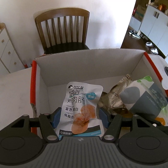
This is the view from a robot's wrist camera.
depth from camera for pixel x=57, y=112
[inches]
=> 4.3 inches
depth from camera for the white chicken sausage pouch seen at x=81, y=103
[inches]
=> 5.9 inches
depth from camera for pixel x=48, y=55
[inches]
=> 6.7 inches
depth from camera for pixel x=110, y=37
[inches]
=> 40.3 inches
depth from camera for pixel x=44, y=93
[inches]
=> 8.5 inches
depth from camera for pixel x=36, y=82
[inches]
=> 6.0 inches
